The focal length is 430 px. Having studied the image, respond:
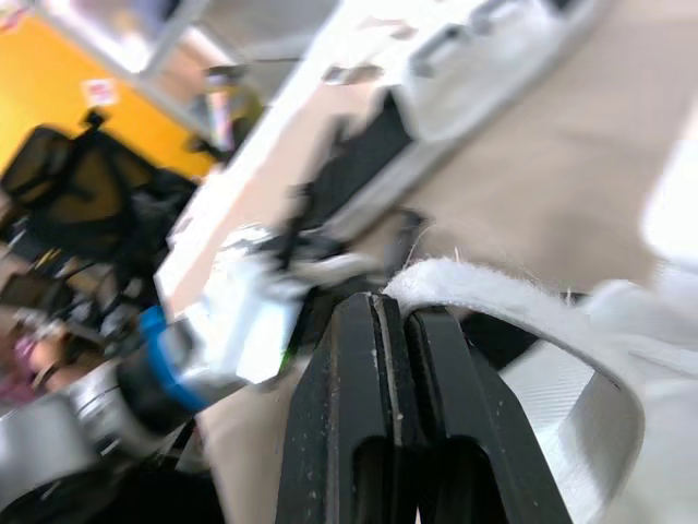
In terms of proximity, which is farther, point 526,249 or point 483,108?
point 483,108

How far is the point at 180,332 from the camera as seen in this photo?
0.832 feet

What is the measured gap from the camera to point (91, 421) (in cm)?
25.3

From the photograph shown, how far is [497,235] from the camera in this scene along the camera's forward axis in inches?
8.75

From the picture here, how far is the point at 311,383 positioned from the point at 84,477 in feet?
0.837

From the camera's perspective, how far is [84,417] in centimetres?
25.4

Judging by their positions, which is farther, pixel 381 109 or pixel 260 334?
pixel 381 109

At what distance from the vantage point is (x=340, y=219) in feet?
0.998

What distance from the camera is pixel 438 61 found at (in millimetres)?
247

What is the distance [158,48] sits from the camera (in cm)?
92.3

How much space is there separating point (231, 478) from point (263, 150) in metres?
0.389

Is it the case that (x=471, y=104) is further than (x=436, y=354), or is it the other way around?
(x=471, y=104)

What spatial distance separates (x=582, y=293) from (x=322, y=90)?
1.377 feet

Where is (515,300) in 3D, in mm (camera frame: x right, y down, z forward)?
(29, 6, 76)

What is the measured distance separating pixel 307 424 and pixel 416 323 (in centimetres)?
2.6

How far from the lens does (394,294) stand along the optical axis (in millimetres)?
84

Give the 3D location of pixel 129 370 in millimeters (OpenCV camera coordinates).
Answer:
(-135, 64, 258)

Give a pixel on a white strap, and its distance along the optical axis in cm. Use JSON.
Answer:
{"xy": [495, 292], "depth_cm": 7.7}
